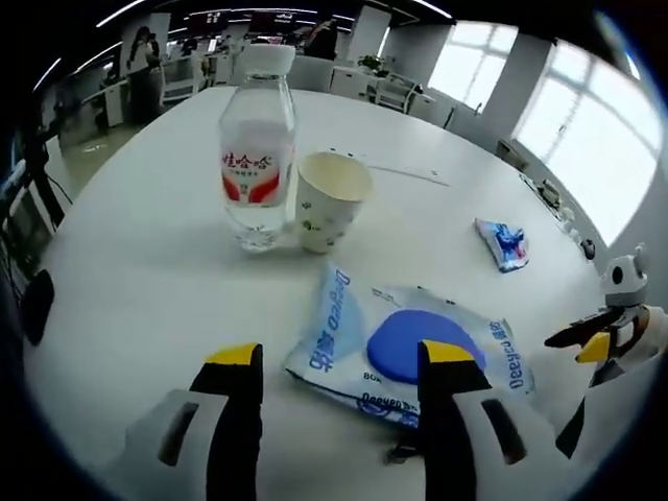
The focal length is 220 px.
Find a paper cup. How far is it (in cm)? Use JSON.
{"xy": [335, 185], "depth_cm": 20.0}
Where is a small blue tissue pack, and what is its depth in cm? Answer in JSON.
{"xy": [506, 240], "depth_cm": 30.5}
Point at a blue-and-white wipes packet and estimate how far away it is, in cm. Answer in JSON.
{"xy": [330, 359], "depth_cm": 12.7}
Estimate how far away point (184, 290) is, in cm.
15.5
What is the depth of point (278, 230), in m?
0.195
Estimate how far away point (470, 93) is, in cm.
235.6
